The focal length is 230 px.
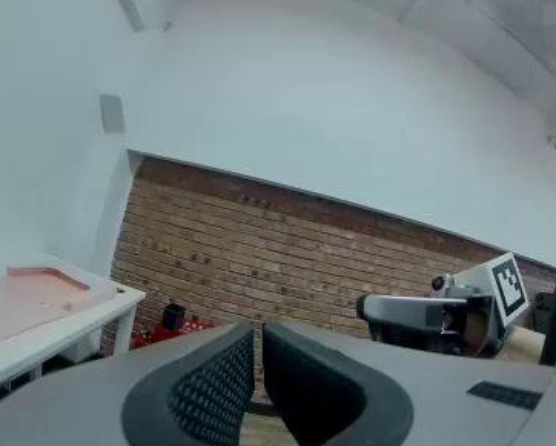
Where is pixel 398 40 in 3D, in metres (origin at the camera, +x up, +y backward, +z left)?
(1.367, -1.394, -0.959)

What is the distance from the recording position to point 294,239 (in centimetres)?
134.8

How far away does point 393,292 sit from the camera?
141.8cm

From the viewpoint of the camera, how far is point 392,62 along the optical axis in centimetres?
136.6

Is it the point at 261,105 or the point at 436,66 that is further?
the point at 436,66

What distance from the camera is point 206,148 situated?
117.0 cm

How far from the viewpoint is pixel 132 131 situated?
3.640 feet

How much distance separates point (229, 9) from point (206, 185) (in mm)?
1286

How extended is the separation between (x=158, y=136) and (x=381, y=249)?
4.912ft

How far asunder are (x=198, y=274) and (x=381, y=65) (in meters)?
1.814

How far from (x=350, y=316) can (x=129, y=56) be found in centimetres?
202.8

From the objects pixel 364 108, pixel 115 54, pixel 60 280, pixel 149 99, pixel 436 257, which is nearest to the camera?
pixel 60 280

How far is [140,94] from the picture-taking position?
3.657 ft

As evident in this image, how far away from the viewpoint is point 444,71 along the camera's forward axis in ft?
4.699

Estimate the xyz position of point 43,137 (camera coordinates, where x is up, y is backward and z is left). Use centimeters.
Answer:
(34.8, -64.7, 96.9)

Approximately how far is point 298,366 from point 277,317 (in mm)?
1320

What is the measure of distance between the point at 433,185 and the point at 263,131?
112.0 cm

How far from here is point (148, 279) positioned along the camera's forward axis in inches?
47.71

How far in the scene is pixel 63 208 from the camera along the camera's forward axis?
34.67 inches

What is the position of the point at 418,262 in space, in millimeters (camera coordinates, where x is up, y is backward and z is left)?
(-269, -1456, -948)

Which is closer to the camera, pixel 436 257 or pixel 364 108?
pixel 364 108

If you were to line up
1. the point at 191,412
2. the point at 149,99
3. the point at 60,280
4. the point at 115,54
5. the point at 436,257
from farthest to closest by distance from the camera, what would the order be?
the point at 436,257
the point at 149,99
the point at 115,54
the point at 60,280
the point at 191,412
